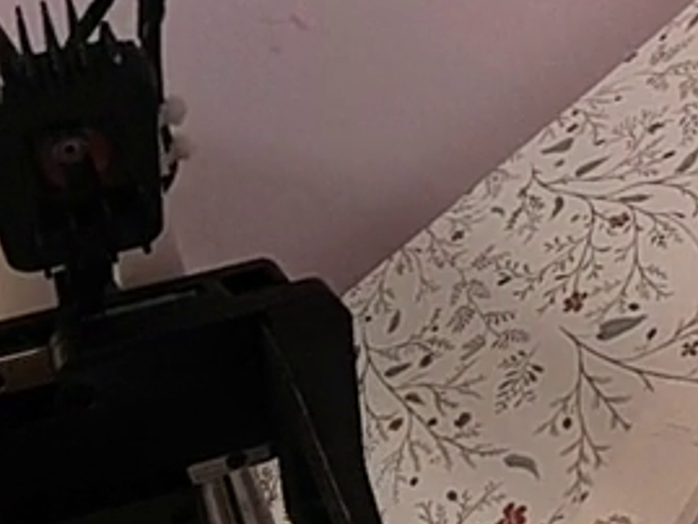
Question: Compare the depth of the spot at pixel (595, 3) and the spot at pixel (634, 263). Which is farther?
(A) the spot at pixel (595, 3)
(B) the spot at pixel (634, 263)
Answer: A

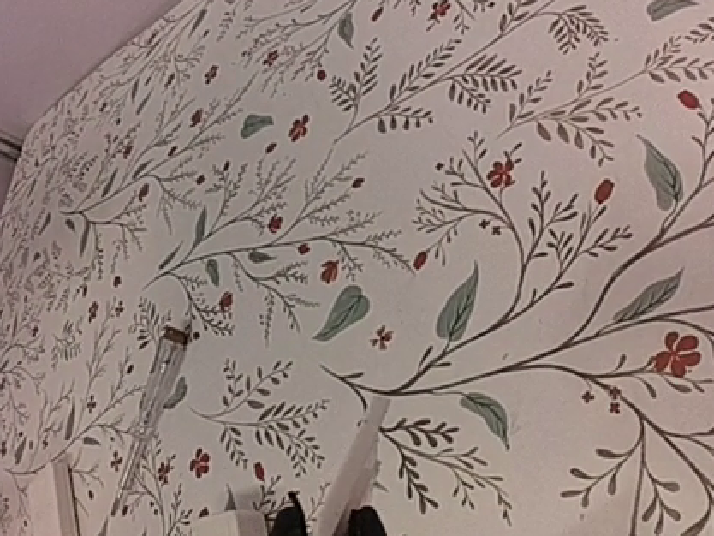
Question: Compare the depth of the spot at pixel (139, 153) and the spot at pixel (641, 398). Which is farther?
(A) the spot at pixel (641, 398)
(B) the spot at pixel (139, 153)
Answer: B

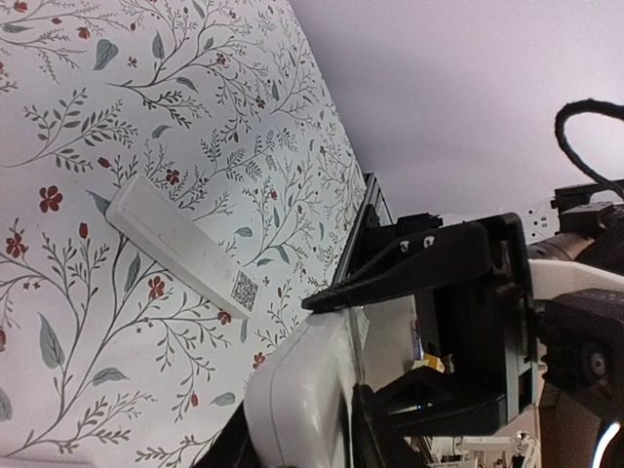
Question: Compare the depth of the spot at pixel (267, 110) and the spot at pixel (200, 435). Which is farther?
(A) the spot at pixel (267, 110)
(B) the spot at pixel (200, 435)
Answer: A

